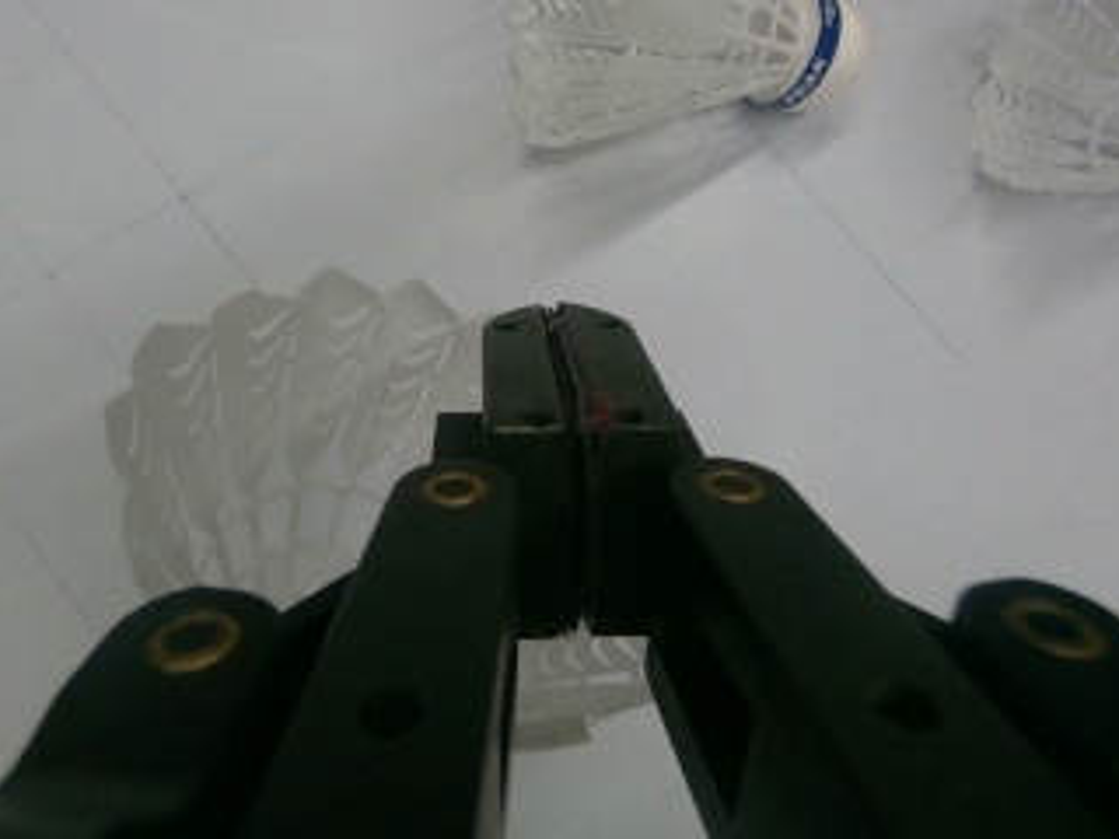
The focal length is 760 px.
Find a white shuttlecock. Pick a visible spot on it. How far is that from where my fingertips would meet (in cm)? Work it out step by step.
Where the fingertips would meet: at (544, 387), depth ≈ 10.8 cm
White shuttlecock: at (627, 61), depth ≈ 14.0 cm
Ahead = object depth - fingertip depth = 14.0 - 10.8 = 3.2 cm
Right of the fingertips ≈ 1.7 cm
Down from the fingertips ≈ -6.2 cm
Distance = √(ahead² + right² + down²) = √(3.2² + 1.7² + (-6.2)²) = 7.2 cm
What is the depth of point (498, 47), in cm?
18.4
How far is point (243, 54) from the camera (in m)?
0.171
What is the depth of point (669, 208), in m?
0.179
